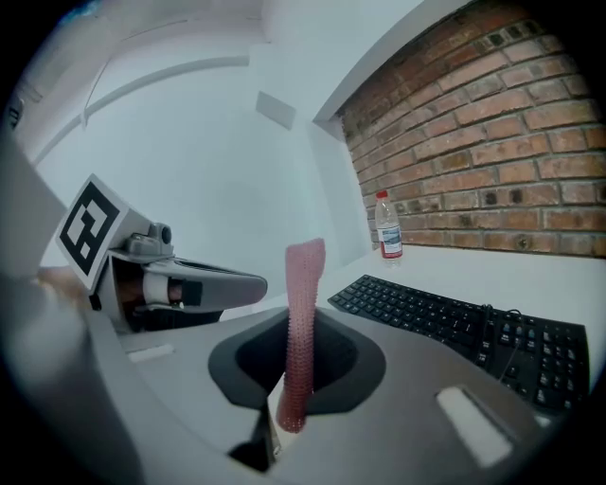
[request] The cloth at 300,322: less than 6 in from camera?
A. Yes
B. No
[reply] A.
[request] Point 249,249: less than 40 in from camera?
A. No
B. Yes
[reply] B.
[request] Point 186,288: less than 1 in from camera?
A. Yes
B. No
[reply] B.
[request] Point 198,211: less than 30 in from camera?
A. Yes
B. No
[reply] A.
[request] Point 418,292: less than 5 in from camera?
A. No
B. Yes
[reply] A.
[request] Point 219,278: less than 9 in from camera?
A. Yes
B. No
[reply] A.
